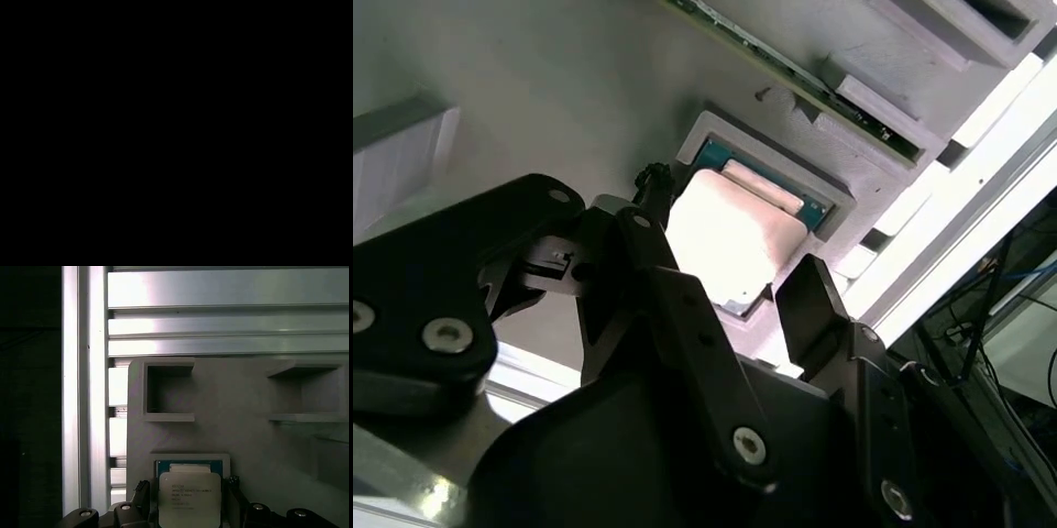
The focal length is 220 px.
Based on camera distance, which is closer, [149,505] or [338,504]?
[149,505]

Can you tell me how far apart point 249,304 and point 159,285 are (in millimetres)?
76

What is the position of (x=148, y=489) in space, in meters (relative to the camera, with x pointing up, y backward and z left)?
(-0.058, -0.140, 0.017)

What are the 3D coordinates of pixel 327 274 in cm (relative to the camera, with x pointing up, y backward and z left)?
(10.4, -17.8, -12.8)

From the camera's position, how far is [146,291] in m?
0.177

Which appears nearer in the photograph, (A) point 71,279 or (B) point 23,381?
(A) point 71,279

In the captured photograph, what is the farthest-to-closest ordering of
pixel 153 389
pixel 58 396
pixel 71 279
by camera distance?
pixel 58 396, pixel 71 279, pixel 153 389

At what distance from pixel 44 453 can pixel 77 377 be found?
3.245 ft

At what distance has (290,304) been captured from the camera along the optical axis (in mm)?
177

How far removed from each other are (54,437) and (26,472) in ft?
0.669

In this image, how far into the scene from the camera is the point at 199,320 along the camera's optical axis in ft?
0.581

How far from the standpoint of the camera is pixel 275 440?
165 millimetres

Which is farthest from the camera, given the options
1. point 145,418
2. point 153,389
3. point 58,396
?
point 58,396

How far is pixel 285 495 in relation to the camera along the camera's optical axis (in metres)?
0.164

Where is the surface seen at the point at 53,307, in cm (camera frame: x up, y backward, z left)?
(43.8, -101.1, 56.8)

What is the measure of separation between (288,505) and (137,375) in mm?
153

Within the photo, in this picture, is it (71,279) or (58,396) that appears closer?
(71,279)

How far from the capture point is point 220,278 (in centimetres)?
17.7

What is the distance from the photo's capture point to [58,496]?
0.968m

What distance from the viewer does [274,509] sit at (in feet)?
0.537

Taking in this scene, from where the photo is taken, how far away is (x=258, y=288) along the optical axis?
0.581 ft

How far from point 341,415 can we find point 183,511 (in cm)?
11.5

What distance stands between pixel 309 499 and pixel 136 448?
0.138 meters
